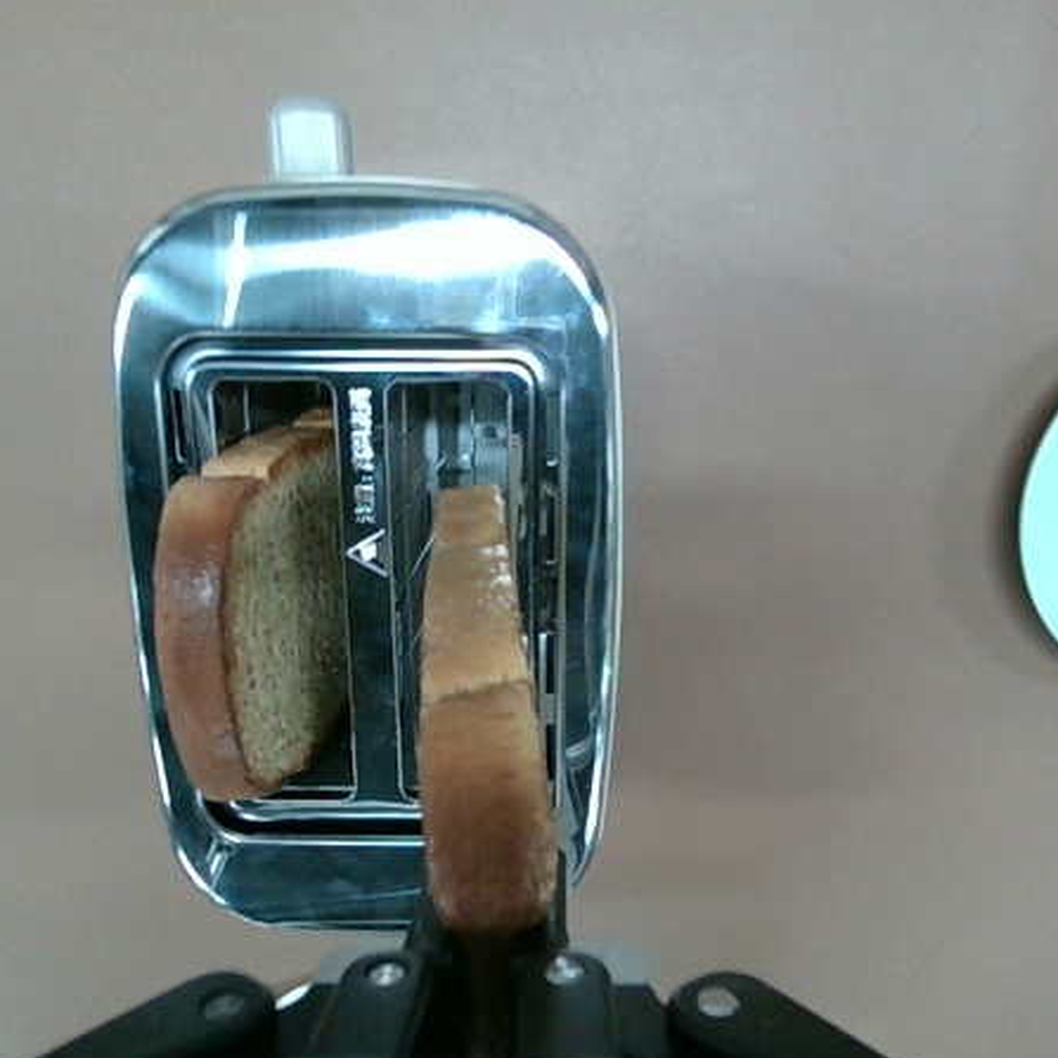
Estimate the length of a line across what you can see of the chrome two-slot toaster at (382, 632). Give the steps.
Real span ≈ 24.3 cm
Endpoints: (354, 177), (401, 926)
Apparent span = √((401 − 354)² + (926 − 177)²) = 750 px
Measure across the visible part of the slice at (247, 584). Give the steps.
Real span ≈ 10.5 cm
Endpoints: (241, 442), (258, 797)
Apparent span = √((258 − 241)² + (797 − 442)²) = 355 px
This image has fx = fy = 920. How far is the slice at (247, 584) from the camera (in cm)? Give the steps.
Depth = focal length × real span / apparent span = 920 × 10.5 / 355 = 27.2 cm
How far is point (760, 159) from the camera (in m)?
0.427
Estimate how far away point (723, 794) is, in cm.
51.1
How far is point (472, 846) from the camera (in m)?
0.124
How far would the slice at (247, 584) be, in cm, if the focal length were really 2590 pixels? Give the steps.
Depth = focal length × real span / apparent span = 2590 × 10.5 / 355 = 76.6 cm
